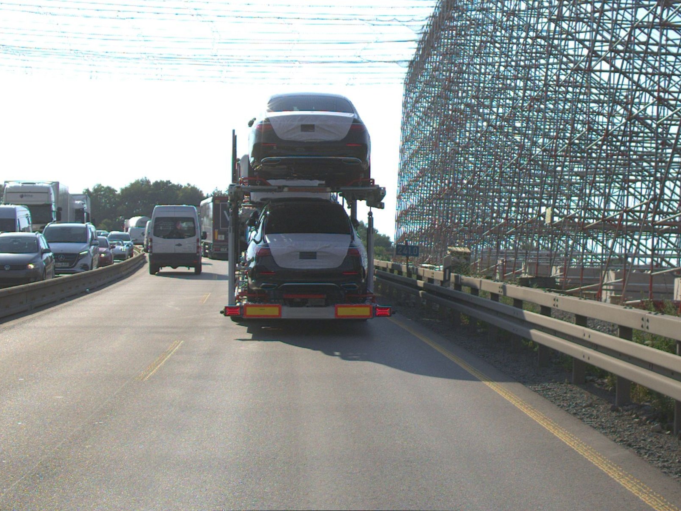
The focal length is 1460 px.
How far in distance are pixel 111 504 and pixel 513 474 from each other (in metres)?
2.73

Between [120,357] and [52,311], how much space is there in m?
10.4

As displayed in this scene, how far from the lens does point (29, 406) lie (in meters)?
12.8

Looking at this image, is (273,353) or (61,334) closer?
(273,353)

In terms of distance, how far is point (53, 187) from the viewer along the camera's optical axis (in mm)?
66689

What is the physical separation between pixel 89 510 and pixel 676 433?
5148mm

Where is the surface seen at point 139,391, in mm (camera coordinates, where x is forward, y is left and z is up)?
(14176, 1953, -1314)

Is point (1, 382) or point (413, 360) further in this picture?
point (413, 360)

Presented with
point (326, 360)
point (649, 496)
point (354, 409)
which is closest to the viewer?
point (649, 496)

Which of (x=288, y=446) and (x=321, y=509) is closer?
(x=321, y=509)

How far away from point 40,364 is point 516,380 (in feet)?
18.3

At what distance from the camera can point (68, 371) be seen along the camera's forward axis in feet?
52.6

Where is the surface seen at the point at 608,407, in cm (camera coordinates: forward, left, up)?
(1310, -240, -135)

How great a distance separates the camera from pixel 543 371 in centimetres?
1668

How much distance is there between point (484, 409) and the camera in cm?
1291

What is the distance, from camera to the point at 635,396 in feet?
43.2

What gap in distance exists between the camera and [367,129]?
2158 cm

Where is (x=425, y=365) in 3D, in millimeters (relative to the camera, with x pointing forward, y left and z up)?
(17292, -1005, -1289)

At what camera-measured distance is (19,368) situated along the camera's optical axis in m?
16.2

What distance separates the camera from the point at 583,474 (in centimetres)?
944

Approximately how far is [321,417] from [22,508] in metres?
4.54

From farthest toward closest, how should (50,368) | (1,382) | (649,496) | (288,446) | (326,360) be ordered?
1. (326,360)
2. (50,368)
3. (1,382)
4. (288,446)
5. (649,496)

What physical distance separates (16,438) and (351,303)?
1162cm
